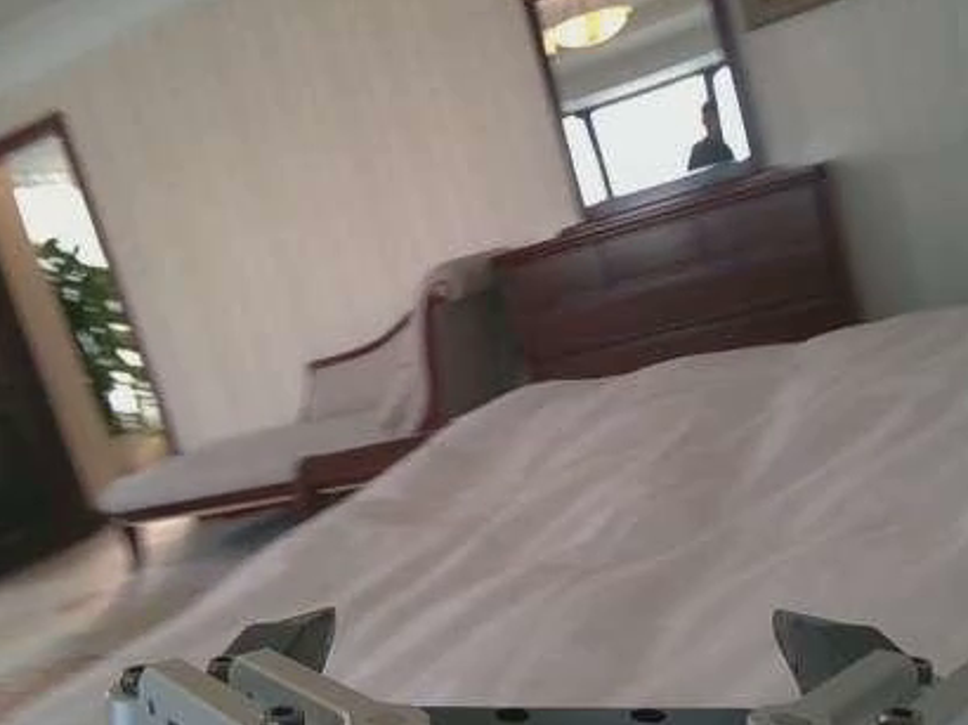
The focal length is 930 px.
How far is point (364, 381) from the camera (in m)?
3.998
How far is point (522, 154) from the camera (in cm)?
363.8
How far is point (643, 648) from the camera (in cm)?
60.7
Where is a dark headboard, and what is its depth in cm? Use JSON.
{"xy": [737, 265], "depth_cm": 298.9}
